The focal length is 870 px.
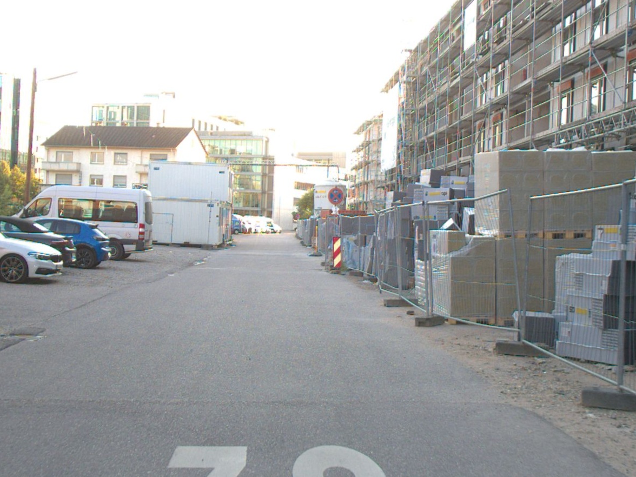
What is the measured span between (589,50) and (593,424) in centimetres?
2020

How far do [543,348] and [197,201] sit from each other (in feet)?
152

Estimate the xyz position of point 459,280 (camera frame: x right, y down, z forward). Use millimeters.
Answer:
(2404, 677, 14849)

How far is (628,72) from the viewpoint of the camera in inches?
999

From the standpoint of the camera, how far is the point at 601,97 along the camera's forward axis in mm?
27471

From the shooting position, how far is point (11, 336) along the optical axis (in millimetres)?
11853

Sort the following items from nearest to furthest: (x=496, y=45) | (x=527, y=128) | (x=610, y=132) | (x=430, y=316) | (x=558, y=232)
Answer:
(x=430, y=316), (x=558, y=232), (x=610, y=132), (x=527, y=128), (x=496, y=45)

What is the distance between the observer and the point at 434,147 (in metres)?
55.2

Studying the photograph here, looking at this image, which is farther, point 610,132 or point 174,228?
point 174,228

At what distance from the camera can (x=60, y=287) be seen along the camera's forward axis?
19.9 m

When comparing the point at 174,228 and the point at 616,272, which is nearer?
the point at 616,272

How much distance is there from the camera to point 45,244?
21.8 metres

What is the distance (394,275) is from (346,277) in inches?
310

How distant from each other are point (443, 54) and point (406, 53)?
23.9ft

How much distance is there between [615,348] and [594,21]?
2006 centimetres

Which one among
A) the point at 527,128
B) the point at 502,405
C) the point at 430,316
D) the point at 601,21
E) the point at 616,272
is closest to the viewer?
the point at 502,405

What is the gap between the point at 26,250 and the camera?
20.9 m

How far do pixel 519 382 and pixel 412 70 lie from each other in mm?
48679

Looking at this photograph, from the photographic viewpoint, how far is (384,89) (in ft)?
250

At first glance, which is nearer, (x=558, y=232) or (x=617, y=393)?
(x=617, y=393)

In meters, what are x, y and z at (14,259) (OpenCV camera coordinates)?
(-7.27, 0.49, 20.85)

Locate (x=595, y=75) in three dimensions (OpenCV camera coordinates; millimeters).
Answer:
(8832, -4935, 27837)

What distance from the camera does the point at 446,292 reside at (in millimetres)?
15032
